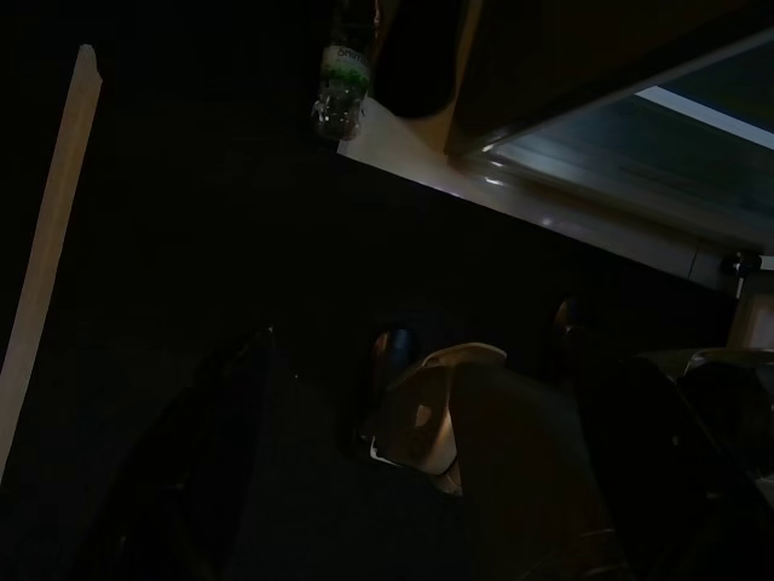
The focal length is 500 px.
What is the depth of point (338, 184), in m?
0.576
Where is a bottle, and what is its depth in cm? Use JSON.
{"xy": [345, 73], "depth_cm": 49.7}
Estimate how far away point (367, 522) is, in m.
0.631
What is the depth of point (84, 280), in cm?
51.8
